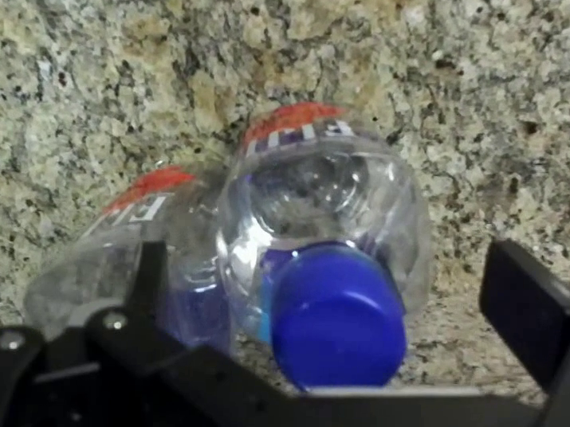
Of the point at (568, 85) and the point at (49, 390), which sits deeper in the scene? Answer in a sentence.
Between the point at (568, 85) and the point at (49, 390), the greater distance from the camera belongs to the point at (568, 85).
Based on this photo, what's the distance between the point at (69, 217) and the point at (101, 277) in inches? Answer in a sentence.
The straight-line distance between the point at (69, 217) and the point at (101, 277) is 5.7 in.
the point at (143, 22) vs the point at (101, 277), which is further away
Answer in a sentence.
Of the point at (143, 22) and the point at (101, 277), the one sitting further away is the point at (143, 22).
